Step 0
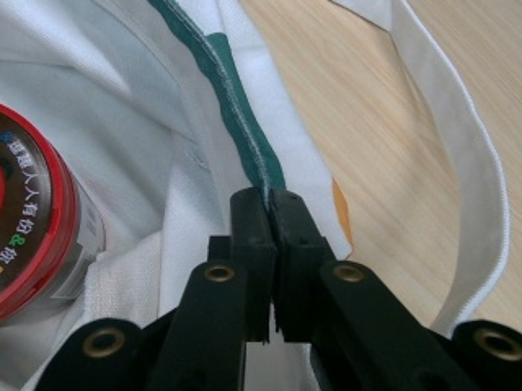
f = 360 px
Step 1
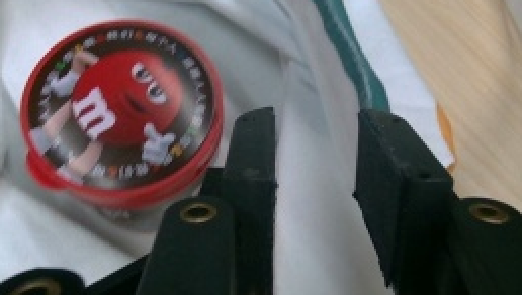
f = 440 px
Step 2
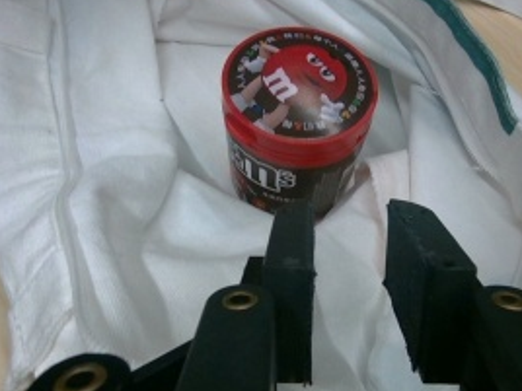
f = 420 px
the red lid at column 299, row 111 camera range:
0.163 m.
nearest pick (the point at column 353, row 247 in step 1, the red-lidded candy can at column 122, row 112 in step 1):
The red-lidded candy can at column 122, row 112 in step 1.
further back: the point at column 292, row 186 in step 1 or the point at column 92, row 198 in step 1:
The point at column 292, row 186 in step 1.
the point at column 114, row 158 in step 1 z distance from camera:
0.137 m.
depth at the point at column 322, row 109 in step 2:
0.164 m.
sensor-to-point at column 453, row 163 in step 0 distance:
0.222 m.
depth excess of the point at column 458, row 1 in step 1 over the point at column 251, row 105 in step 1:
0.045 m.
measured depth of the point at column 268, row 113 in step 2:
0.163 m.
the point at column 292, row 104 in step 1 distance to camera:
0.187 m.
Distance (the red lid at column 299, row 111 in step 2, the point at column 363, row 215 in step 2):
0.060 m.
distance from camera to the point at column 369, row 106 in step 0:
0.224 m.
